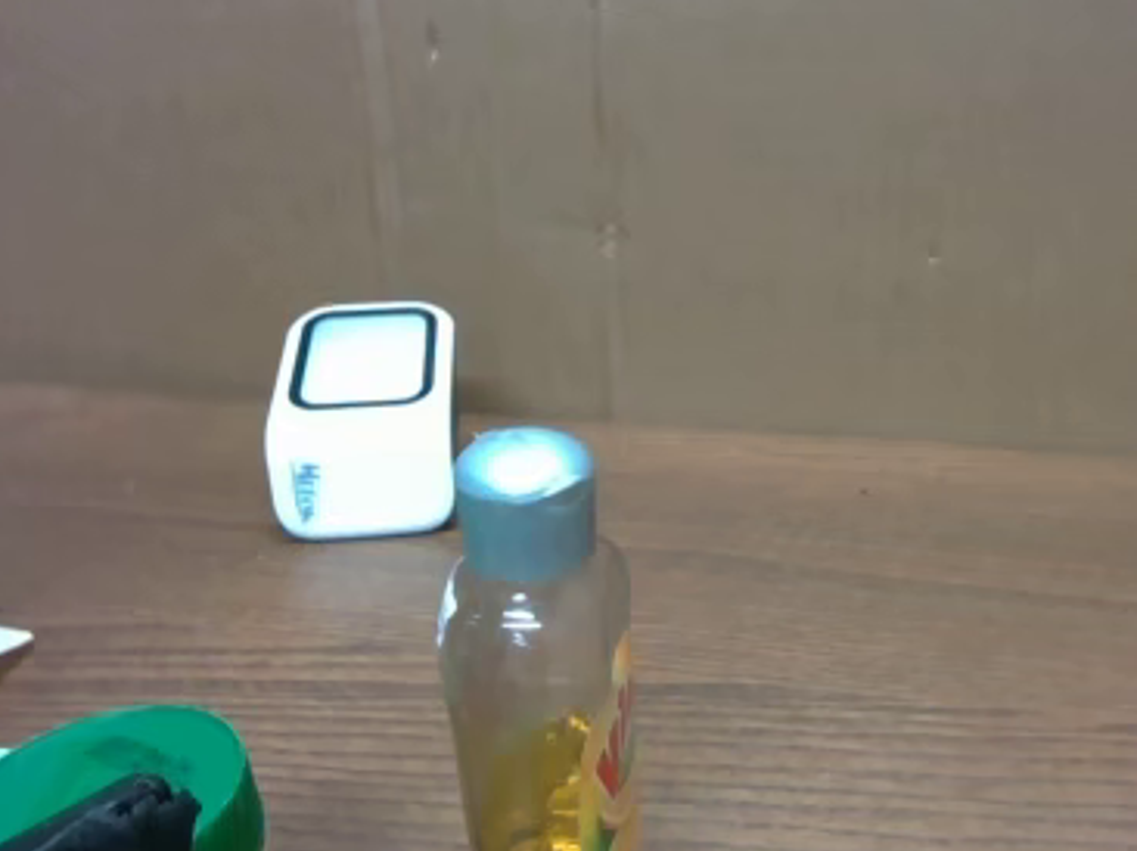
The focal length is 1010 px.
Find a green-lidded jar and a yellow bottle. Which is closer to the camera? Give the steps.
Green-lidded jar: pixel (175, 743), depth ≈ 25.3 cm
Yellow bottle: pixel (532, 610), depth ≈ 22.5 cm
Compare the depths: 22.5 < 25.3
Closer: yellow bottle
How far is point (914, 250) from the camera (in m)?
0.582
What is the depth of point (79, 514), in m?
0.539
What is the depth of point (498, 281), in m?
0.633
